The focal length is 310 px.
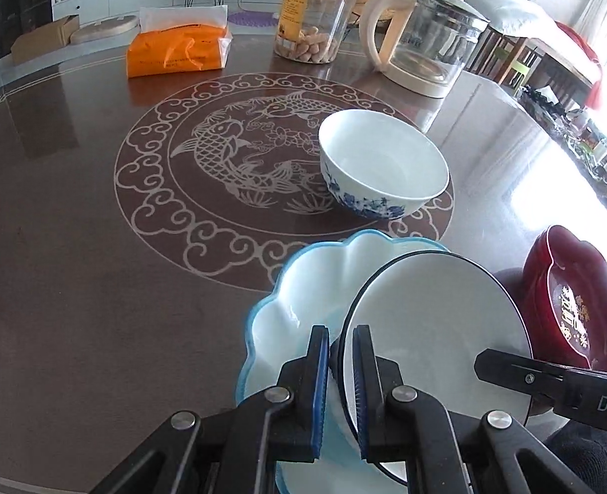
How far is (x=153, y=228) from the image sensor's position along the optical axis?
22.2 cm

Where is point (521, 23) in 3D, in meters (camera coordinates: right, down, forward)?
(1.193, -1.329, 1.075)

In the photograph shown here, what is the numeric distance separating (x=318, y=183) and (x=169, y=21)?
331mm

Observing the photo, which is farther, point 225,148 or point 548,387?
point 225,148

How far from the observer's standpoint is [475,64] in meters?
1.793

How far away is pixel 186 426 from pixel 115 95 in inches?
16.40

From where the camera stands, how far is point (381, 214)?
22.8 centimetres

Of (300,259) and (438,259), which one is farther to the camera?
(300,259)

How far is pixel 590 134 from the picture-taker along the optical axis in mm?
701

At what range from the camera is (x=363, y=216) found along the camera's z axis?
0.796 feet

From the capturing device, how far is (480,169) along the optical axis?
35.6 cm

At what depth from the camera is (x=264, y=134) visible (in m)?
0.305

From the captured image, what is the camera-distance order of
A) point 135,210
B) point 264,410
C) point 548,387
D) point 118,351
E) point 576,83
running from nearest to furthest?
1. point 264,410
2. point 548,387
3. point 118,351
4. point 135,210
5. point 576,83

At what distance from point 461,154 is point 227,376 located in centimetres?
38.4

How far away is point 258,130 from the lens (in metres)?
0.307

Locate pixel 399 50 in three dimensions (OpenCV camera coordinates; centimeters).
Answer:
(14.8, -32.8, 41.4)

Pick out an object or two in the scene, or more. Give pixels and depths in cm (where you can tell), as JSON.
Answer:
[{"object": "glass kettle", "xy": [426, 48]}, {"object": "orange tissue pack", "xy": [177, 53], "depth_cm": 33.4}, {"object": "table", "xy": [62, 213]}, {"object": "white blue-edged scalloped plate", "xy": [296, 293], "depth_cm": 16.9}, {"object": "blue-and-white bowl", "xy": [381, 163], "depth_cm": 26.9}]

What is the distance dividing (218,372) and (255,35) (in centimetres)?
56.4
